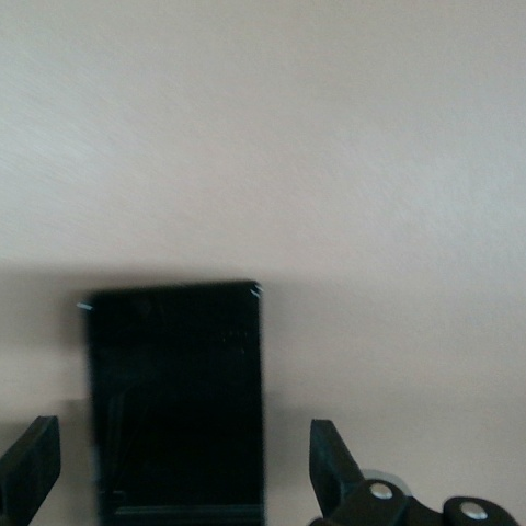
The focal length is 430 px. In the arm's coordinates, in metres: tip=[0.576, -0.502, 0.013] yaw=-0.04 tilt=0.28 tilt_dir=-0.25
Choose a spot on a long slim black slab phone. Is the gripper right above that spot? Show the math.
Long slim black slab phone: at (176, 400)
Going straight down, the gripper lands at: (184, 424)
Offset right in the picture ≈ -0.002 m
Offset up in the picture ≈ 0.010 m
Picture right, in the arm's axes = (cos(yaw), sin(yaw)) = (cos(-0.04), sin(-0.04)) = (0.999, -0.040)
Picture up, in the arm's axes = (-sin(yaw), cos(yaw)) = (0.040, 0.999)
Move = offset right × picture right + offset up × picture up = -0.002 × (0.999, -0.040) + 0.010 × (0.040, 0.999) = (-0.002, 0.010) m
Target = tip + move = (0.576, -0.502) + (-0.002, 0.010) = (0.574, -0.492) m
Distance to move = √((-0.002)² + 0.010²) = 0.010 m
Lined up (within 0.02 m)? 0.010 < 0.02, so yes
